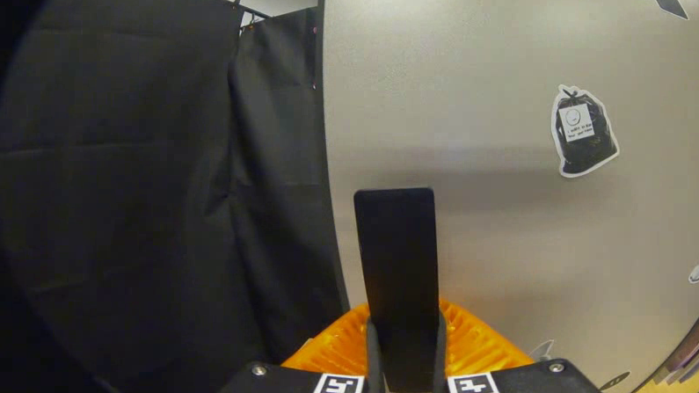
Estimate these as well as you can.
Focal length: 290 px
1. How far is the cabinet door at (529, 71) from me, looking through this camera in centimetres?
10cm
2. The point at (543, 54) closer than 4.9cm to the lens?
nope
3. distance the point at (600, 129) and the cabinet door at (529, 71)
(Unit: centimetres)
5cm
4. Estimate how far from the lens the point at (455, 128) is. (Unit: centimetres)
12cm
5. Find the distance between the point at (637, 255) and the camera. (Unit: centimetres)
10cm
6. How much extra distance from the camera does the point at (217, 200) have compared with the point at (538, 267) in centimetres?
71cm
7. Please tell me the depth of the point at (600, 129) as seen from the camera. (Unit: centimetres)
10cm
